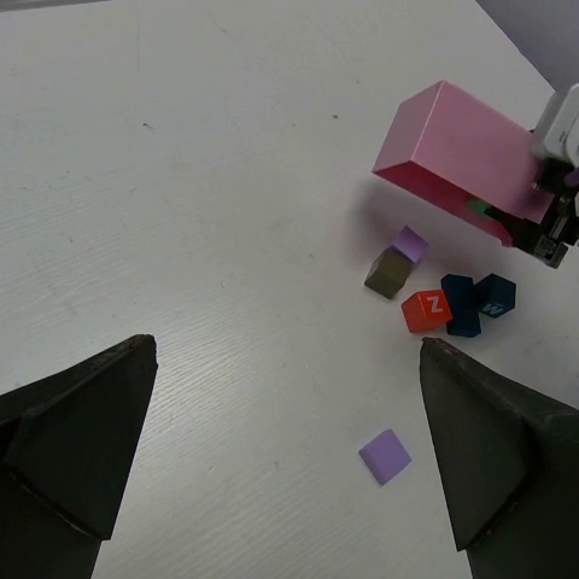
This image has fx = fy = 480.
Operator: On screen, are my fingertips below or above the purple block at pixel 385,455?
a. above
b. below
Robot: a
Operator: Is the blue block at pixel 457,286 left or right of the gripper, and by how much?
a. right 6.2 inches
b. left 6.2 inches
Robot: a
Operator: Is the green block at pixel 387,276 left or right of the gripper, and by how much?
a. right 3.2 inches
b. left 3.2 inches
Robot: a
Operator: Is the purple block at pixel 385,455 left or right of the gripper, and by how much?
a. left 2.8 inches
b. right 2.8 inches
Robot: b
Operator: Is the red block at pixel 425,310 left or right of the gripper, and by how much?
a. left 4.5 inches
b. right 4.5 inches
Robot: b
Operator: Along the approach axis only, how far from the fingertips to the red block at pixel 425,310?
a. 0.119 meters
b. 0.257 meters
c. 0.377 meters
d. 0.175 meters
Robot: d
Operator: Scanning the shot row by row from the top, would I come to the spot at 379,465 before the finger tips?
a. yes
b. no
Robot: b
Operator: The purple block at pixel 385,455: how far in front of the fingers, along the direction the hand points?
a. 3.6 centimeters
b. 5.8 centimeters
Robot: b
